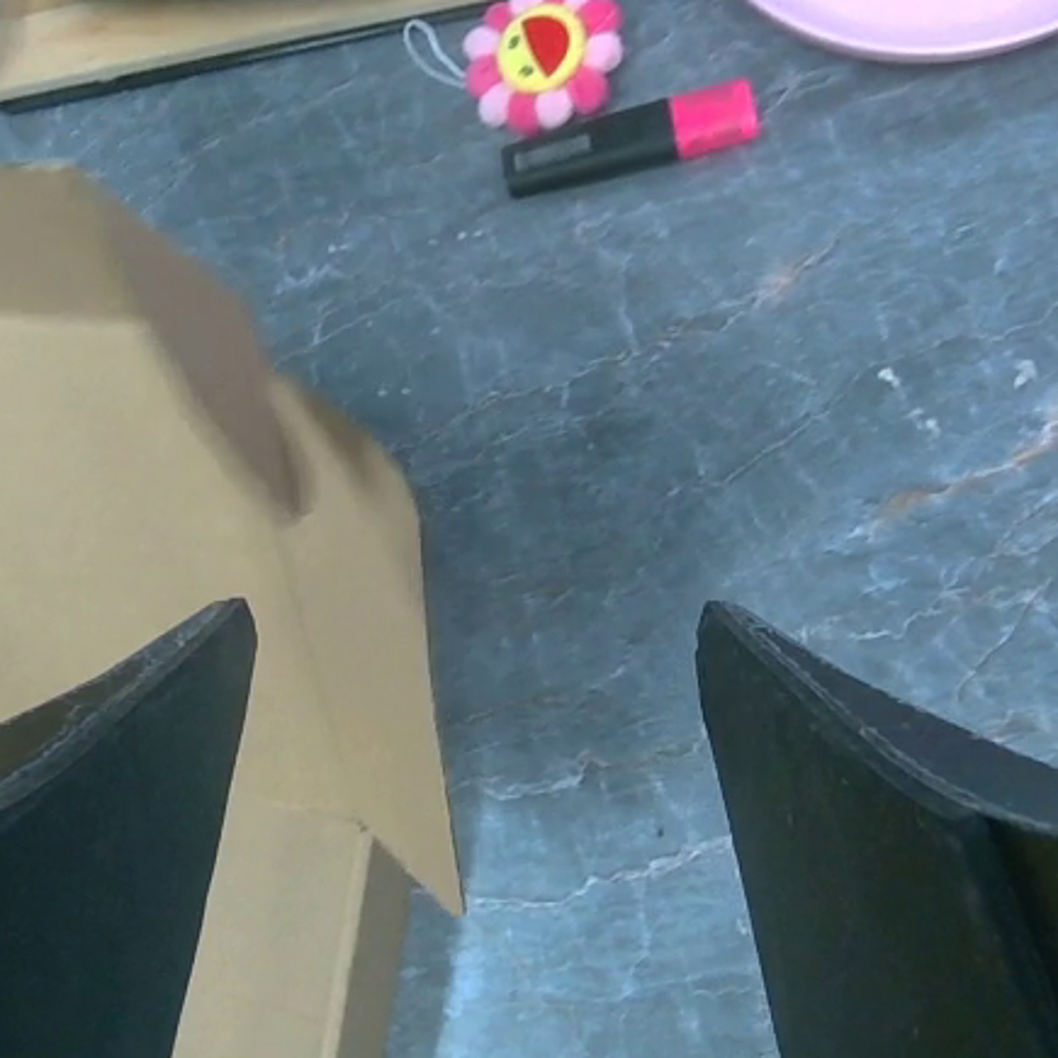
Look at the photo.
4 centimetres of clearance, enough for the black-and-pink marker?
yes
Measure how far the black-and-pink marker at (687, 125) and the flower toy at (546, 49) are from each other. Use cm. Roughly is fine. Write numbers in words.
seven centimetres
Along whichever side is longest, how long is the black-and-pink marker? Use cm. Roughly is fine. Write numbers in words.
ten centimetres
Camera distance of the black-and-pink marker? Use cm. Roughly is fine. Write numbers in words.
thirty-eight centimetres
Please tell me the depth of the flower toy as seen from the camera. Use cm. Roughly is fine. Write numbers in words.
forty centimetres
